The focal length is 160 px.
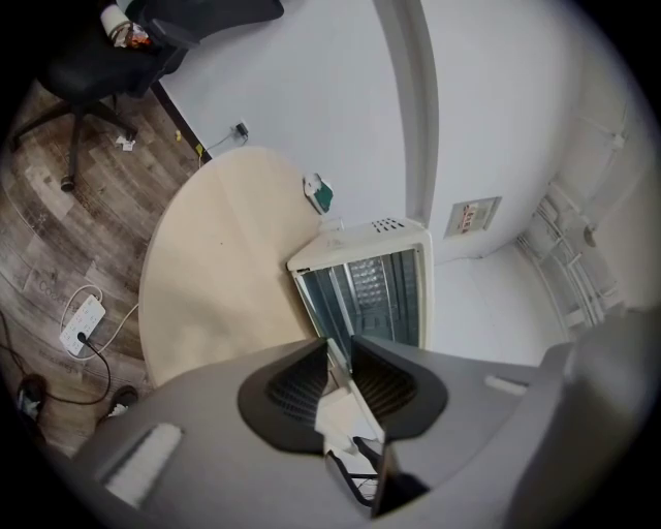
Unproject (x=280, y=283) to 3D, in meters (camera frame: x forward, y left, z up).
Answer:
(0.282, 0.098, -0.038)

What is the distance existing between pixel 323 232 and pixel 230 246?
14.77 inches

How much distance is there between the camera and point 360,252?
24.9 cm

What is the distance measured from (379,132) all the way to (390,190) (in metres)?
0.43

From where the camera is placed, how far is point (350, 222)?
52.43 inches

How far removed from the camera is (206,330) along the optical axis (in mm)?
127

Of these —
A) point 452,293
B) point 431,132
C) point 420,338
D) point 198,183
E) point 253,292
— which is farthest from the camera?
point 452,293

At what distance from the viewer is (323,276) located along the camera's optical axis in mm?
331

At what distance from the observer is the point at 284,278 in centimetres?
29.9

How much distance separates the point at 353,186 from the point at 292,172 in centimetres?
70.6

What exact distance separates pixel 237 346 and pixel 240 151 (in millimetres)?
311

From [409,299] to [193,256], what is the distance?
38.8 cm

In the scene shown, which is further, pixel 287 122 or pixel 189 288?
pixel 287 122

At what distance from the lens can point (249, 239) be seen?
22.4cm

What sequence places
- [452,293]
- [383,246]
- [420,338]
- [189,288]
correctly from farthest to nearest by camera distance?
[452,293] → [420,338] → [383,246] → [189,288]

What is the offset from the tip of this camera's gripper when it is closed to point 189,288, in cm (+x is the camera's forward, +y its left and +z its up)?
(1.1, 15.0, 2.8)

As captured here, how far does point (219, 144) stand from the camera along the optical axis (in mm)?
687

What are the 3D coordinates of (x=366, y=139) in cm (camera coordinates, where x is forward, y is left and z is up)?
(78.2, -19.9, 74.5)

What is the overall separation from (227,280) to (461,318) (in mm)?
1920

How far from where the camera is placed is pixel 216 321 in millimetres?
143

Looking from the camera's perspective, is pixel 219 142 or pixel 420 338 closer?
pixel 420 338

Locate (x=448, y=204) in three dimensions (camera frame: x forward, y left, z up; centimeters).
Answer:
(100.3, -89.8, 46.2)

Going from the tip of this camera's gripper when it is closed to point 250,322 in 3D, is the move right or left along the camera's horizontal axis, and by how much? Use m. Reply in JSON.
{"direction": "left", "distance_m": 0.121}

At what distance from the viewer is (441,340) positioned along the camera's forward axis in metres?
1.25

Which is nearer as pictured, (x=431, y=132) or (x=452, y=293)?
(x=431, y=132)

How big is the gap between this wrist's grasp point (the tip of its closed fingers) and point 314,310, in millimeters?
215

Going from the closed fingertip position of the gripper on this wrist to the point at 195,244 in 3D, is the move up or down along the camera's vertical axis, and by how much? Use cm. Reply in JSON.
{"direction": "up", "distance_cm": 7.4}
